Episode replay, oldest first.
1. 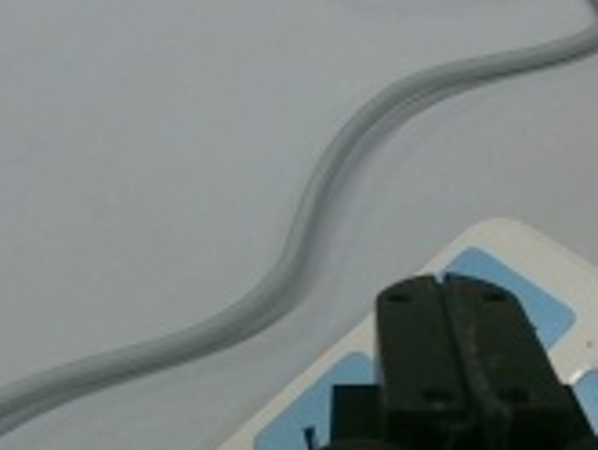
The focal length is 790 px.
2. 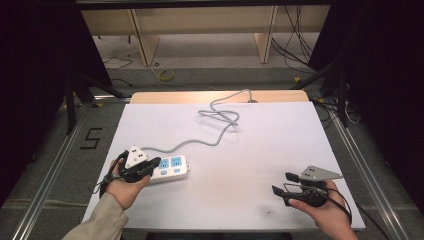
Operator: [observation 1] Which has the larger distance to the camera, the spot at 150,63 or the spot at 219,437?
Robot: The spot at 150,63.
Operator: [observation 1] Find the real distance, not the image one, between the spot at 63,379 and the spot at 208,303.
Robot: Roughly 0.047 m.
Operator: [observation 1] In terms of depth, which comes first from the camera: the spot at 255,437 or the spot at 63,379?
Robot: The spot at 255,437.
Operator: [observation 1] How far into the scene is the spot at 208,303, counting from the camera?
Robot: Roughly 0.244 m.
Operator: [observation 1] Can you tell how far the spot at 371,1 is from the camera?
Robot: Roughly 0.329 m.
